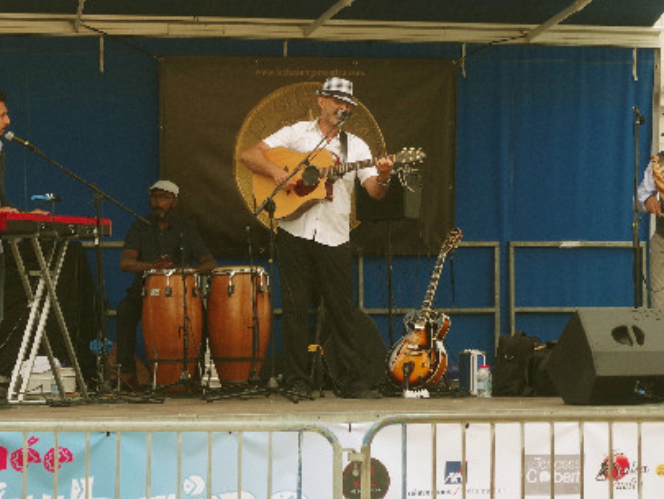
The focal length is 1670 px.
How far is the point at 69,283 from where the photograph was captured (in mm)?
12360

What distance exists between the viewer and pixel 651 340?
916 cm

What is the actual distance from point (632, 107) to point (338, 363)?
13.3ft

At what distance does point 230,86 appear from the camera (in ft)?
41.8

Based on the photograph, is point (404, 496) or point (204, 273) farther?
point (204, 273)

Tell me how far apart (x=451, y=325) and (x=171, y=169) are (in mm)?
2460

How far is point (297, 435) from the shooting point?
754 centimetres

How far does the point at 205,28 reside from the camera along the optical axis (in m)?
12.7

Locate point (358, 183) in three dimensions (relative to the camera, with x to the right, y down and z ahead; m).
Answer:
(0.17, -0.44, 11.09)

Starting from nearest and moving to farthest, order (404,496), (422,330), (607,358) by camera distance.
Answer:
1. (404,496)
2. (607,358)
3. (422,330)

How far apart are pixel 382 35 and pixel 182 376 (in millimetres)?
3328

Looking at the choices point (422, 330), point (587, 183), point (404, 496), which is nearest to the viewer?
point (404, 496)

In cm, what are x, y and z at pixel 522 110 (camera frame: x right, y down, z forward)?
(150, -109, 1315)

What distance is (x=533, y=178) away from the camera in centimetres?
1314

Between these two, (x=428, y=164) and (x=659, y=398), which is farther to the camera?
(x=428, y=164)

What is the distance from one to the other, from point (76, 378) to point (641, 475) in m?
3.85

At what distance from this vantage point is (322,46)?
1294 cm

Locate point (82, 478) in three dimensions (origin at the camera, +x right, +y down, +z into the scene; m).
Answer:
(-1.14, 1.04, 7.70)

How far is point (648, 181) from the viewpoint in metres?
11.7

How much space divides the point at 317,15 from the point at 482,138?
1633 mm

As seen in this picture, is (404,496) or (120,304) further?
(120,304)

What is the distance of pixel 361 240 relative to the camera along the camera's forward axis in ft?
42.2

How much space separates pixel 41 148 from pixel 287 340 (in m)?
3.09
